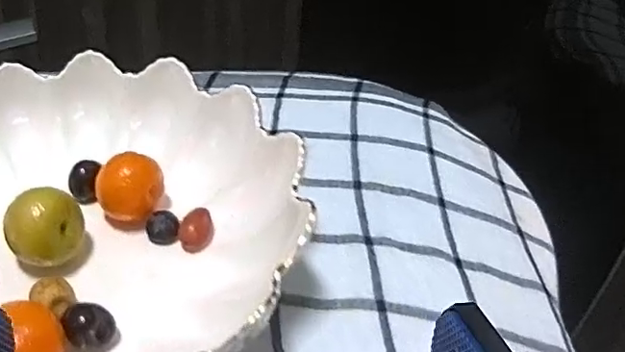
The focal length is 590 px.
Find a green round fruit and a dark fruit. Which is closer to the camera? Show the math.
Green round fruit: at (46, 225), depth ≈ 32.4 cm
Dark fruit: at (83, 177), depth ≈ 38.4 cm
Depths: 32.4 < 38.4
Closer: green round fruit
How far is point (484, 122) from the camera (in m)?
0.631
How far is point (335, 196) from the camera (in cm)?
40.6
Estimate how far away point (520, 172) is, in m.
0.599
